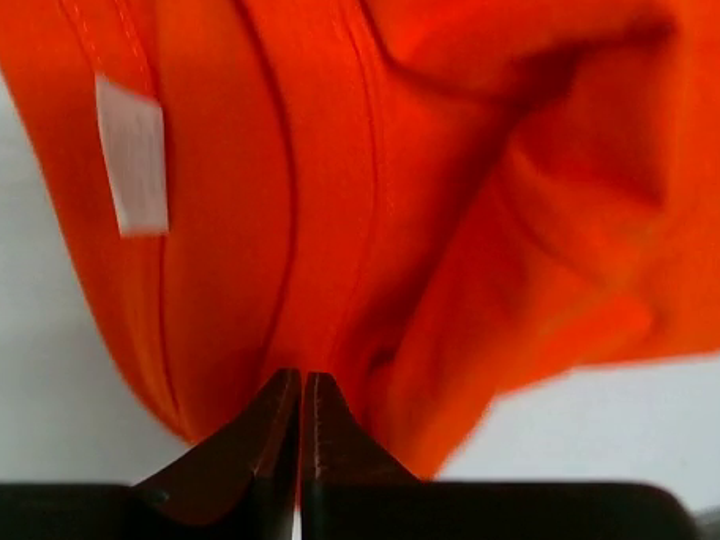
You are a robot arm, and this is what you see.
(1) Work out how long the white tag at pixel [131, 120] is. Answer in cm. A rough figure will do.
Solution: 3 centimeters.
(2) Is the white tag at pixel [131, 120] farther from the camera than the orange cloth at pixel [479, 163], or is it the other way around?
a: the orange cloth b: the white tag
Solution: a
